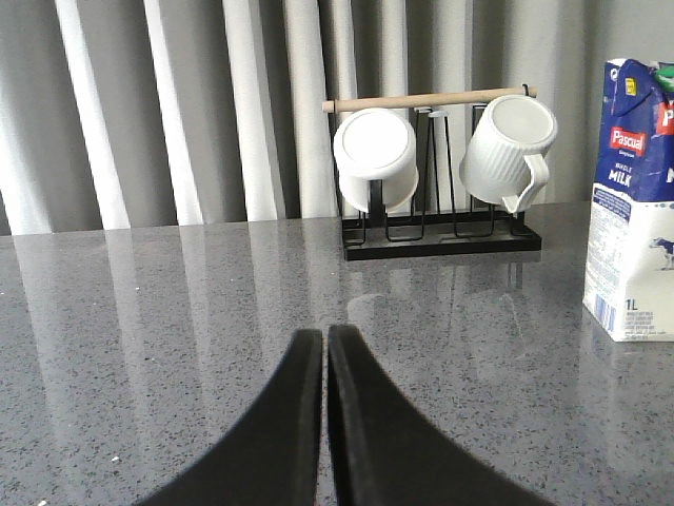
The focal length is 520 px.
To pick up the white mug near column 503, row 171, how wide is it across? 8.4 cm.
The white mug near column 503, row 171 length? 12.0 cm.
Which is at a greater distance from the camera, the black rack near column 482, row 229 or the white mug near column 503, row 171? The black rack.
